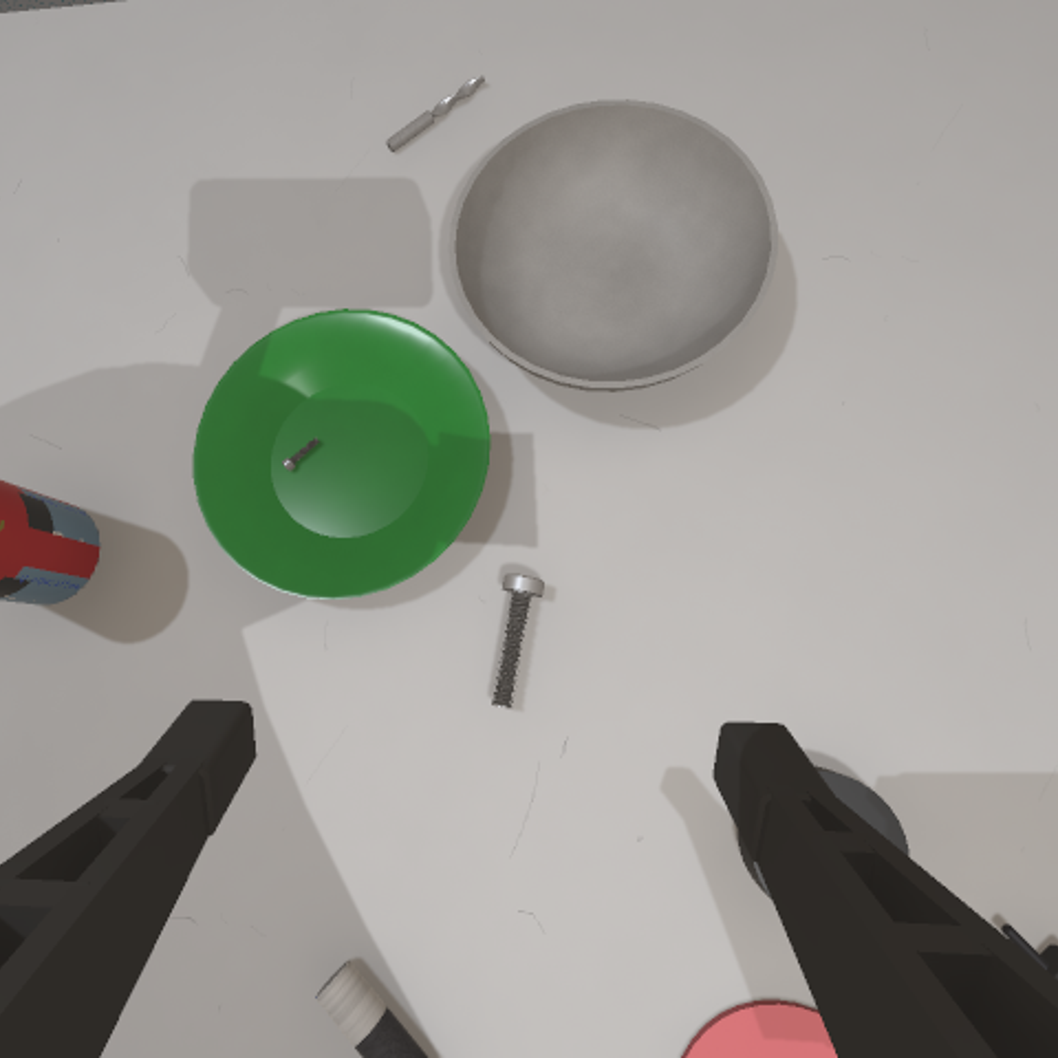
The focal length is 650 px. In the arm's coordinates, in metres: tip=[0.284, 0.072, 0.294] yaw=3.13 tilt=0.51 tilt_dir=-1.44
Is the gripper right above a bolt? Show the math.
Bolt: at (514, 631)
Spot straight below the gripper: (519, 690)
Offset right in the image ≈ -0.002 m
Offset up in the image ≈ 0.026 m
Image right, in the arm's axes = (cos(yaw), sin(yaw)) = (cos(3.13), sin(3.13)) = (-1.000, 0.012)
Image up, in the arm's axes = (-sin(yaw), cos(yaw)) = (-0.012, -1.000)
Move = offset right * image right + offset up * image up = -0.002 * (-1.000, 0.012) + 0.026 * (-0.012, -1.000) = (0.002, -0.026) m
Goal = tip + move = (0.284, 0.072) + (0.002, -0.026) = (0.286, 0.046) m
Length of the move = sqrt(0.002^2 + (-0.026)^2) = 0.026 m
Lined up (within 0.02 m)? 0.026 >= 0.02, so no
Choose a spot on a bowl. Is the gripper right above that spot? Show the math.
Bowl: at (613, 245)
Spot straight below the gripper: (519, 690)
Offset right in the image ≈ 0.043 m
Offset up in the image ≈ 0.226 m
Image right, in the arm's axes = (cos(yaw), sin(yaw)) = (cos(3.13), sin(3.13)) = (-1.000, 0.012)
Image up, in the arm's axes = (-sin(yaw), cos(yaw)) = (-0.012, -1.000)
Move = offset right * image right + offset up * image up = 0.043 * (-1.000, 0.012) + 0.226 * (-0.012, -1.000) = (-0.046, -0.225) m
Goal = tip + move = (0.284, 0.072) + (-0.046, -0.225) = (0.238, -0.153) m
Length of the move = sqrt((-0.046)^2 + (-0.225)^2) = 0.230 m
Lined up (within 0.02 m)? 0.230 >= 0.02, so no
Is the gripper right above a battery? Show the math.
Battery: at (364, 1017)
Spot straight below the gripper: (519, 690)
Offset right in the image ≈ -0.058 m
Offset up in the image ≈ -0.131 m
Image right, in the arm's axes = (cos(yaw), sin(yaw)) = (cos(3.13), sin(3.13)) = (-1.000, 0.012)
Image up, in the arm's axes = (-sin(yaw), cos(yaw)) = (-0.012, -1.000)
Move = offset right * image right + offset up * image up = -0.058 * (-1.000, 0.012) + (-0.131) * (-0.012, -1.000) = (0.060, 0.130) m
Goal = tip + move = (0.284, 0.072) + (0.060, 0.130) = (0.344, 0.202) m
Length of the move = sqrt(0.060^2 + 0.130^2) = 0.143 m
Lined up (within 0.02 m)? 0.143 >= 0.02, so no
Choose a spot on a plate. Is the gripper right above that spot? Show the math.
Plate: at (362, 463)
Spot straight below the gripper: (519, 690)
Offset right in the image ≈ -0.081 m
Offset up in the image ≈ 0.107 m
Image right, in the arm's axes = (cos(yaw), sin(yaw)) = (cos(3.13), sin(3.13)) = (-1.000, 0.012)
Image up, in the arm's axes = (-sin(yaw), cos(yaw)) = (-0.012, -1.000)
Move = offset right * image right + offset up * image up = -0.081 * (-1.000, 0.012) + 0.107 * (-0.012, -1.000) = (0.080, -0.108) m
Goal = tip + move = (0.284, 0.072) + (0.080, -0.108) = (0.364, -0.036) m
Length of the move = sqrt(0.080^2 + (-0.108)^2) = 0.134 m
Lined up (within 0.02 m)? 0.134 >= 0.02, so no
